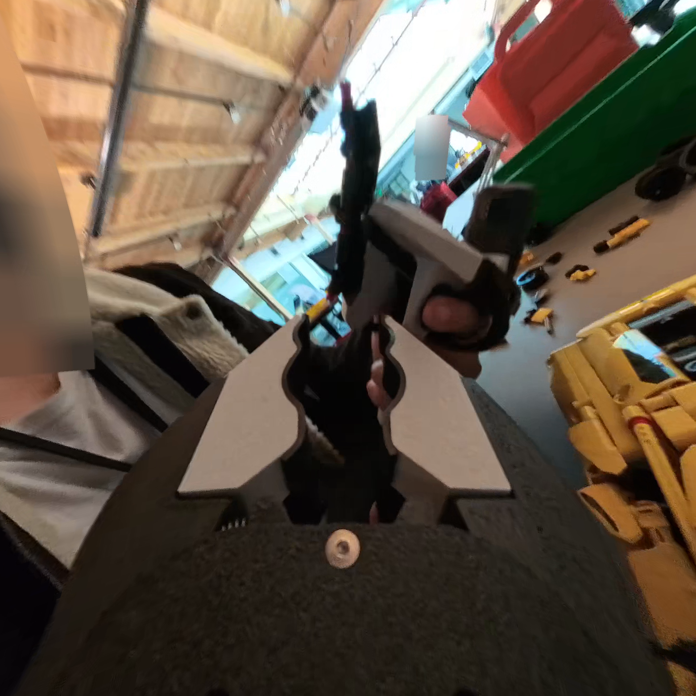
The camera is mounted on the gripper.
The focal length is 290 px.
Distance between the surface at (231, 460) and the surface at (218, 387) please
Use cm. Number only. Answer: 2.9
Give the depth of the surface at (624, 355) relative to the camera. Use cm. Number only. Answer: 13.7
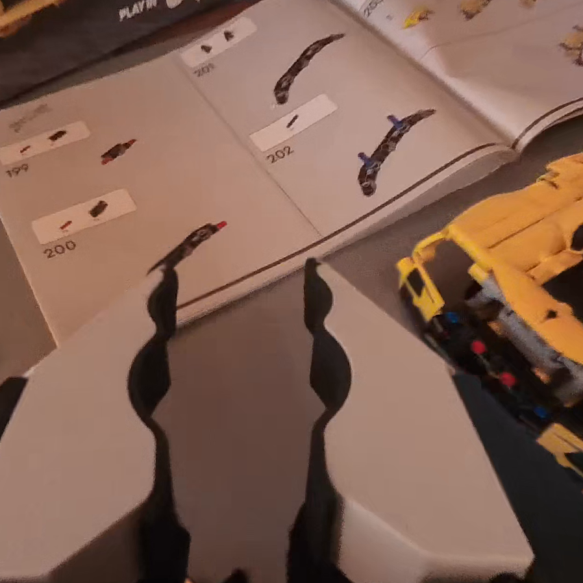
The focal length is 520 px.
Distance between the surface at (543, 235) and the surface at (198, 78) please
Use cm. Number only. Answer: 23.0
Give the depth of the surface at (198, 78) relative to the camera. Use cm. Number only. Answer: 33.9
